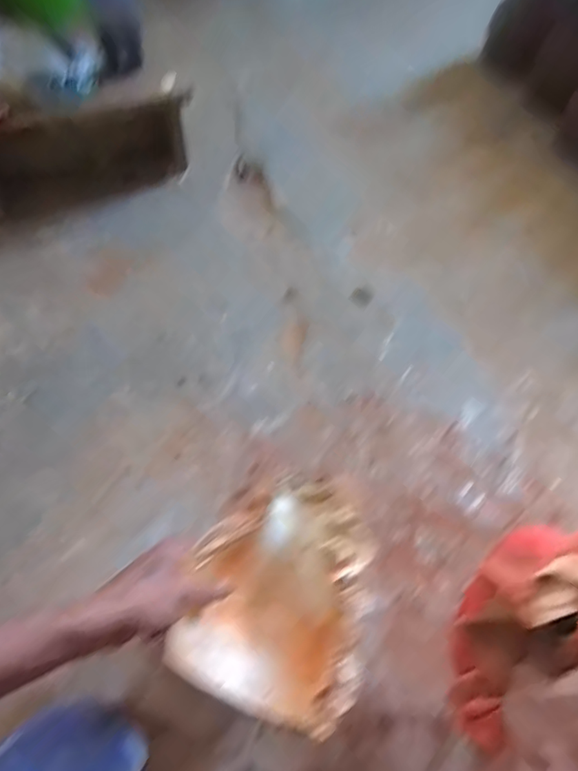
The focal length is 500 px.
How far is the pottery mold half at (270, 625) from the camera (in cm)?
51.3
